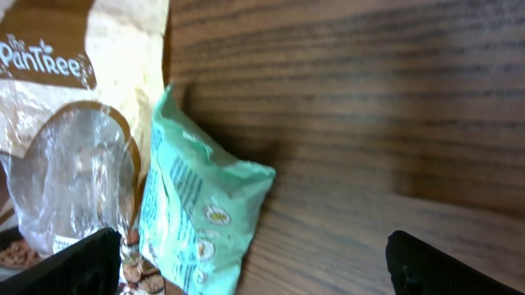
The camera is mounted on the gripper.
Measure the sideways offset of the mint-green packet from the jaws. Tell me briefly. Close to 2.1 cm left.
Let me know the depth of the mint-green packet. Tell me briefly. 10.7 cm.
